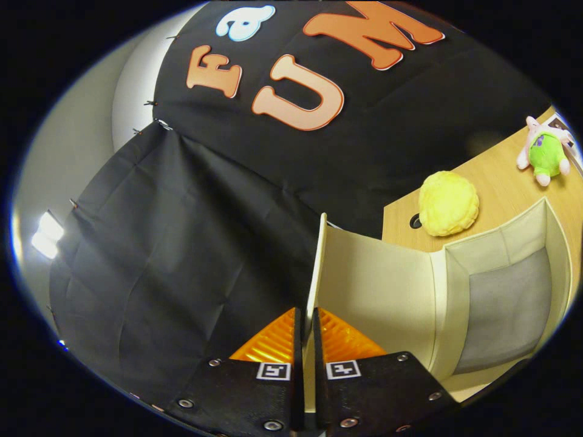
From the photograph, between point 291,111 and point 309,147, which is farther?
point 309,147

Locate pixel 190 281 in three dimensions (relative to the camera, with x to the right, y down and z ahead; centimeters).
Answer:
(-40.2, 28.0, 67.6)

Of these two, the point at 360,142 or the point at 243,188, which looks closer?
the point at 360,142

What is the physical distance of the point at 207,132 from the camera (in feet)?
2.77

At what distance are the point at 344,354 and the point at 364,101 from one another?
0.68 meters

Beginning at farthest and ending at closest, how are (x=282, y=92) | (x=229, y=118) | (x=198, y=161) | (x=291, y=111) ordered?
(x=198, y=161)
(x=229, y=118)
(x=291, y=111)
(x=282, y=92)

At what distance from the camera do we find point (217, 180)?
893mm

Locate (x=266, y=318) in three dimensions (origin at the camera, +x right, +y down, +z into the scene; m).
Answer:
(-0.107, 0.465, 0.714)

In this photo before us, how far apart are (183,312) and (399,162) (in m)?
1.05

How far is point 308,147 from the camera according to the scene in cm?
74.7

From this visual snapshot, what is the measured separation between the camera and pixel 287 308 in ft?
2.49

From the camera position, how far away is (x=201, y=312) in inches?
25.25

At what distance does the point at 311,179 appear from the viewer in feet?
2.93

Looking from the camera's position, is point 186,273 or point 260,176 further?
point 260,176

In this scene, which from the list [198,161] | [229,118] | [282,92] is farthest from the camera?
[198,161]

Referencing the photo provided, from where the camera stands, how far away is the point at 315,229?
3.158ft

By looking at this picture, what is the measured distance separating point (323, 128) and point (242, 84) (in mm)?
384

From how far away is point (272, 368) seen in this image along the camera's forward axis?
0.200ft

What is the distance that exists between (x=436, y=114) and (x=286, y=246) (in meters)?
0.86

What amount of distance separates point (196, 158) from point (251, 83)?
516mm

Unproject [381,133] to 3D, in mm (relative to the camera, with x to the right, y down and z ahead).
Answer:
(294, -334, 564)

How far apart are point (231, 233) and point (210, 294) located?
0.981 ft

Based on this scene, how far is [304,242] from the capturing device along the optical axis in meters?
0.93
